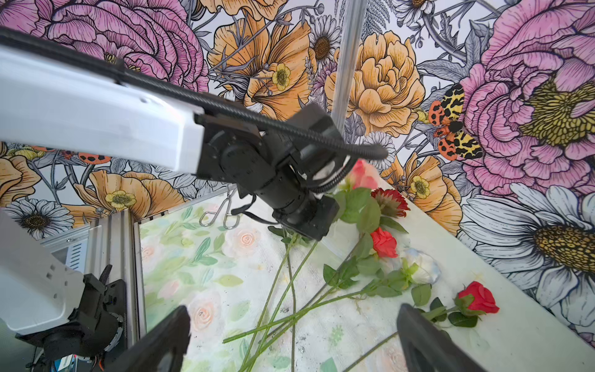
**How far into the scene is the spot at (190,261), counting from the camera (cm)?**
46.9 cm.

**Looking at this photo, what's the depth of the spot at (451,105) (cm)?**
45.4 cm.

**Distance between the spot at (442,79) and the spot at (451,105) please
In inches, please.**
2.3 in.

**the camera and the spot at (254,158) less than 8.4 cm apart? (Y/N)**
N.

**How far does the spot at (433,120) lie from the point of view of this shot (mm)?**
495 mm.

